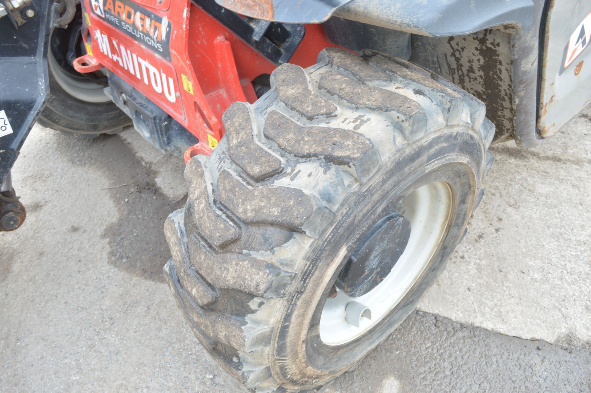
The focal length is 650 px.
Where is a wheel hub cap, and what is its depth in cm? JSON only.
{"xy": [375, 255], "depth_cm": 146.7}
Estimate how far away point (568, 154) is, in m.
2.543
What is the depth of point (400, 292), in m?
1.789
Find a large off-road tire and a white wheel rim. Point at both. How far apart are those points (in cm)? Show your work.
Large off-road tire: at (323, 214), depth ≈ 126.5 cm
White wheel rim: at (402, 272), depth ≈ 179.9 cm
Gap across the image ≈ 30.1 cm
Depth gap = 179.9 - 126.5 = 53.4 cm
Straight-line distance = √(gap across the image² + depth gap²) = √(30.1² + 53.4²) = 61.3 cm
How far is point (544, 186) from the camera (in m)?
2.387
